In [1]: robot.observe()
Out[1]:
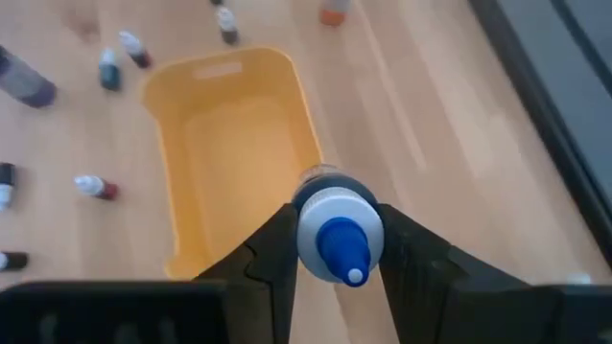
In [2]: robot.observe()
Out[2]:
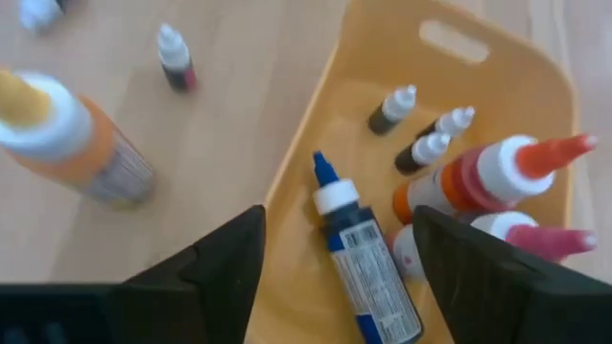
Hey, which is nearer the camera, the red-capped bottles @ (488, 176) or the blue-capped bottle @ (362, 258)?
The red-capped bottles
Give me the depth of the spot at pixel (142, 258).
Around 18.1 cm
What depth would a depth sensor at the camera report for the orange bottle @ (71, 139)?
Around 11.3 cm
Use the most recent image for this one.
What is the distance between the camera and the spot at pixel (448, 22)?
Around 19.1 cm
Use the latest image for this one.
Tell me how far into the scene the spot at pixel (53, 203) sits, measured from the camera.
Around 18.0 cm
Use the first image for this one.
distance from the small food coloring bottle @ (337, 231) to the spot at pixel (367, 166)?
Around 26.9 cm
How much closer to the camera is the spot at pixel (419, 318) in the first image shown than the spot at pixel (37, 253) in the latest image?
9.8 cm
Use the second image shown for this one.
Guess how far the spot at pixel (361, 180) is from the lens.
Around 22.2 cm
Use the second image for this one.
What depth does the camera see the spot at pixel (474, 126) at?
Around 22.7 cm
